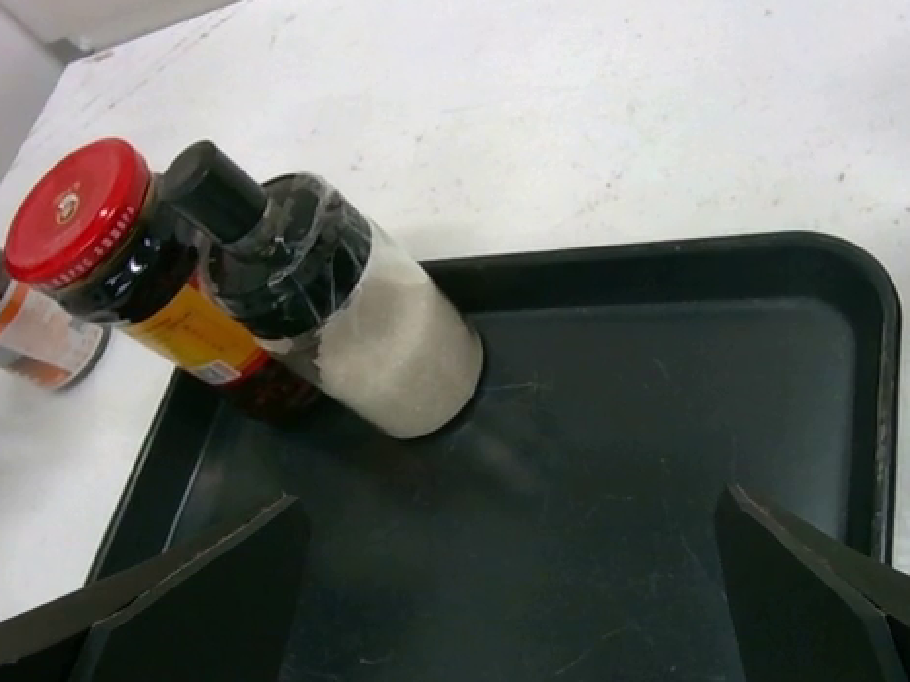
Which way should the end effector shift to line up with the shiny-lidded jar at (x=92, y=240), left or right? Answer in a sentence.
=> Aligning the TCP with the shiny-lidded jar at (x=92, y=240) requires a shift to the left.
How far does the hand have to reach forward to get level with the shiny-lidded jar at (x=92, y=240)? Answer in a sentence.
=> Measured along the approach axis, the fingertips are short of the shiny-lidded jar at (x=92, y=240) by 13.8 centimeters.
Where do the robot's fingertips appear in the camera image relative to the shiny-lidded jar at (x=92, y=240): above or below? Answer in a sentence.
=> In the camera image, the robot's fingertips are below the shiny-lidded jar at (x=92, y=240).
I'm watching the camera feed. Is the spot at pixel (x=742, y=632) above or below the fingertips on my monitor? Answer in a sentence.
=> In the photo, the spot at pixel (x=742, y=632) is below the fingertips.
